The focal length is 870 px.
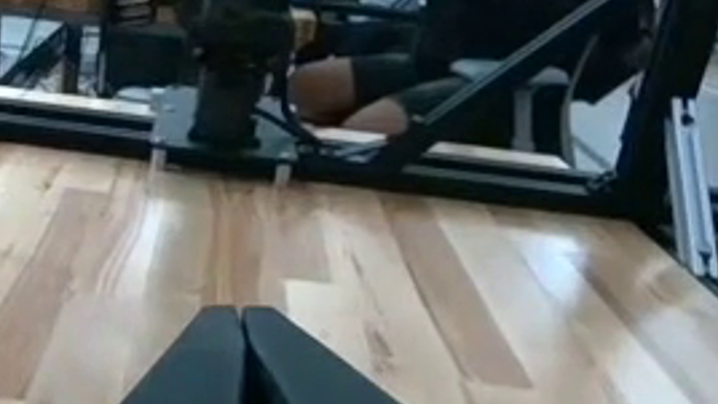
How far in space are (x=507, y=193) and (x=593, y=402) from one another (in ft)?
1.082

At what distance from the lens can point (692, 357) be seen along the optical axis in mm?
593

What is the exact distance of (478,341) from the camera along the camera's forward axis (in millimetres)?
552

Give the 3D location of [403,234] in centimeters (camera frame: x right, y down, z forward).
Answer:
(3.0, 2.5, 70.1)

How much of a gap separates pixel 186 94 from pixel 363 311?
381 mm

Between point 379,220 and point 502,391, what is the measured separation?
0.242 metres

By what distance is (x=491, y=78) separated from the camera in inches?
30.56

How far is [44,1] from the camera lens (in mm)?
1694

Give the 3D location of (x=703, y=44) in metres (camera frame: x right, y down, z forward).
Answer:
(0.273, -0.130, 0.782)

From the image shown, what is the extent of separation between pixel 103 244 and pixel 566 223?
1.353 feet

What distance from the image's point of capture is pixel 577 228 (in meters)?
0.786

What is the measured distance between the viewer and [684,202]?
759mm

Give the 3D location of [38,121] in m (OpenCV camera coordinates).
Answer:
(-0.293, -0.074, 0.759)

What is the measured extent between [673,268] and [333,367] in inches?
27.20

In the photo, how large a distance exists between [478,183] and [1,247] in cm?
43.6

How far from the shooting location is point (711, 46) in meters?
0.784

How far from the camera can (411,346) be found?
20.70 inches

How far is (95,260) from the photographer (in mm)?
545
